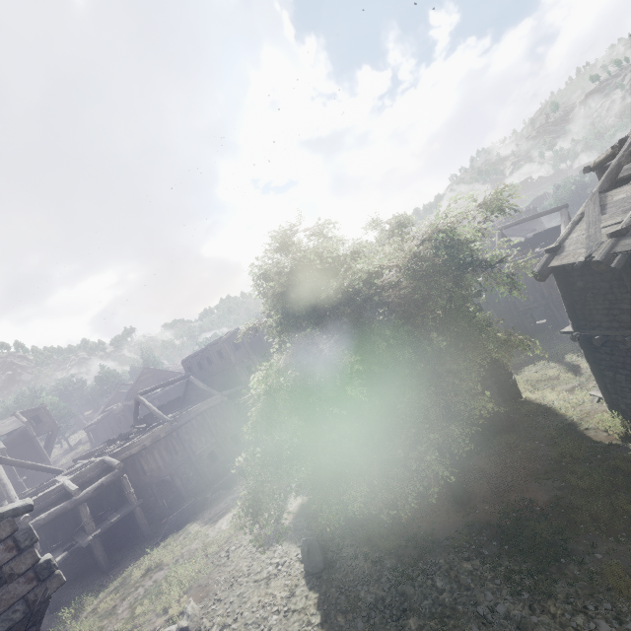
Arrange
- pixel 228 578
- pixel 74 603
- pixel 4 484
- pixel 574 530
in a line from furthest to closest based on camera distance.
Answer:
pixel 4 484, pixel 74 603, pixel 228 578, pixel 574 530

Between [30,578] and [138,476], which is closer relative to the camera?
[30,578]

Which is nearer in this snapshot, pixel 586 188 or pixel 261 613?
pixel 261 613

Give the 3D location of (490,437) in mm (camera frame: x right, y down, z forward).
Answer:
(8143, 5665, 14680)

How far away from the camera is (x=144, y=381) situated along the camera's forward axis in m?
41.4

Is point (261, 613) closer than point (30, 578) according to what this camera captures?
No

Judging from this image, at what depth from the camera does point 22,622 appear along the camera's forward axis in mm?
6867

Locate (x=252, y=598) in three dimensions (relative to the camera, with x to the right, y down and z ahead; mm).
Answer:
(-2184, 9890, 11008)

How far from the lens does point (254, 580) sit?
11.9 meters

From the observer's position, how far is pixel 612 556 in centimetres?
776

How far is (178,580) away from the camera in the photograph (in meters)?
13.6

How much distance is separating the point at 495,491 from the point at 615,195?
10.9 meters

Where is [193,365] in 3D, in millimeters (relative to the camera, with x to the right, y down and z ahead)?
(-13460, 5504, 34875)

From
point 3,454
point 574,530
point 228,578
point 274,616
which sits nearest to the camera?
point 574,530

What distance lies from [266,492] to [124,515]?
17.6m

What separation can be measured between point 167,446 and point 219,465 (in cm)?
452

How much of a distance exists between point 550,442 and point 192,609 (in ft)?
47.1

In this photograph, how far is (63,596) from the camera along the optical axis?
16.7 m

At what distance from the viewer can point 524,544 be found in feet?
29.4

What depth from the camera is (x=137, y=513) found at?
760 inches

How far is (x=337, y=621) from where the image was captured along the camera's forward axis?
8.98 m

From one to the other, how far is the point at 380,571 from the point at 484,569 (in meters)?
3.13

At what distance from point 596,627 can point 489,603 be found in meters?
2.11
